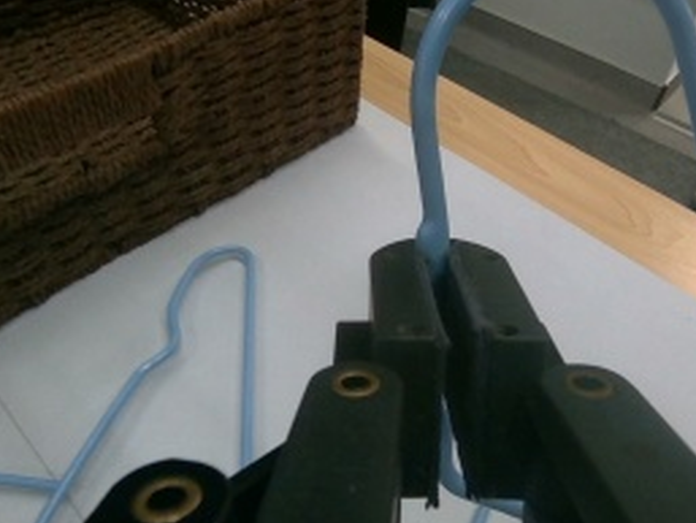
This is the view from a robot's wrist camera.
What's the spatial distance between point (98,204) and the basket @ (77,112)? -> Straight line: 58 mm.
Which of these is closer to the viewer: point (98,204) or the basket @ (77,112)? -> The basket @ (77,112) sits closer.
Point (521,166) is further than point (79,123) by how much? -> Something like 167 mm.
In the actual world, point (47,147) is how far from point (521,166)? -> It's about 308 mm.
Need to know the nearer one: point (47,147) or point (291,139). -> Point (47,147) is closer to the camera.
